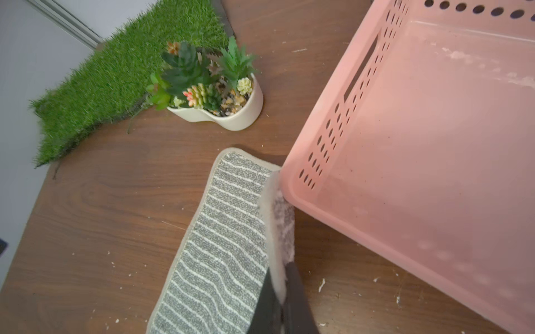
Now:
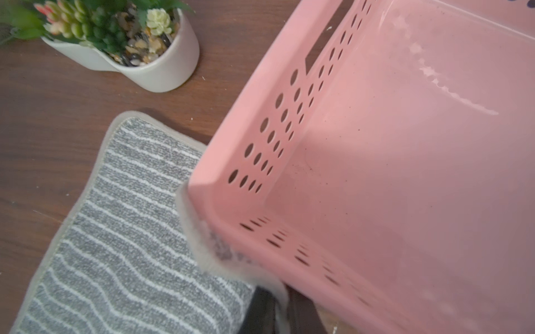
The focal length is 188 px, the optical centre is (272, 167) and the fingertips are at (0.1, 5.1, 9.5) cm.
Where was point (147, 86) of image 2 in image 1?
[230, 127]
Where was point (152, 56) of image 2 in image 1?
[238, 108]
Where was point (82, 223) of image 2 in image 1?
[199, 228]
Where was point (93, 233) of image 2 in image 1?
[207, 236]
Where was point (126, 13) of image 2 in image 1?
[219, 82]
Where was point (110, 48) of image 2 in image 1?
[213, 107]
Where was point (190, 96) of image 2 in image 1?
[259, 130]
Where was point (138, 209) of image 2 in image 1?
[237, 219]
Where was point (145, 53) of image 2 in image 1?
[232, 106]
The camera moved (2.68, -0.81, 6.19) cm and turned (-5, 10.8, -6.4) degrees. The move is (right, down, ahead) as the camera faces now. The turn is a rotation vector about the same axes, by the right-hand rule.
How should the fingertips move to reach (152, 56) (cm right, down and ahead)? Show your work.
In image 1: (238, 108)
Lens distortion: small
Without the rotation = (238, 108) rotated by (5, -10.8, 6.4) degrees = (206, 80)
Shift in x = 206 - 152 = 54 px
Pixels from centre = 206 - 272 = -66 px
Depth = (focal length × move right - pixels from centre × move ahead) / shift = (188 × 2.68 - (-66) × 6.19) / 54 = (503.84 - (-408.54)) / 54 = 912.38 / 54 = 16.9 cm
Right of the camera ≈ -10.8 cm
Down from the camera ≈ -9.4 cm
From the fingertips = (right, down, depth) - fingertips = (-10.8, -9.4, 16.9) - (0.1, 5.1, 9.5) = (-10.9, -14.5, 7.4) cm
Is that point where the fingertips would close? no
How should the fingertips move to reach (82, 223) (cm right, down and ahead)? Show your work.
In image 1: (199, 228)
Lens distortion: small
Without the rotation = (199, 228) rotated by (5, -10.8, 6.4) degrees = (151, 204)
Shift in x = 151 - 82 = 69 px
Pixels from centre = 151 - 272 = -121 px
Depth = (focal length × move right - pixels from centre × move ahead) / shift = (188 × 2.68 - (-121) × 6.19) / 69 = (503.84 - (-748.99)) / 69 = 1252.83 / 69 = 18.2 cm
Right of the camera ≈ -18.5 cm
Down from the camera ≈ 5.0 cm
From the fingertips = (right, down, depth) - fingertips = (-18.5, 5.0, 18.2) - (0.1, 5.1, 9.5) = (-18.6, -0.1, 8.7) cm
Is that point where the fingertips would close? no
